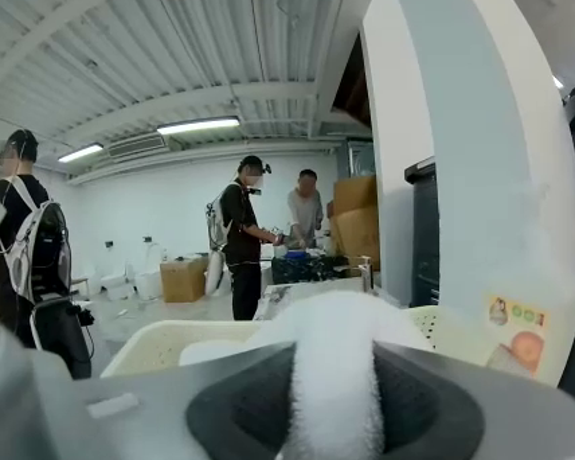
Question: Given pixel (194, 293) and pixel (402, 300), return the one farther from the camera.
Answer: pixel (194, 293)

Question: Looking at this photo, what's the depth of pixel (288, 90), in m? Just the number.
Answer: 2.4

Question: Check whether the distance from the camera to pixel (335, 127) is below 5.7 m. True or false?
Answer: true

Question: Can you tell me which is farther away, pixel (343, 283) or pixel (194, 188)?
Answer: pixel (194, 188)

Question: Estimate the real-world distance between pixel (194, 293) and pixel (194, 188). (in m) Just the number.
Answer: 2.1

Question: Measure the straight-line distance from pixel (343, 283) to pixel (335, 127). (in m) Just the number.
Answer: 3.1

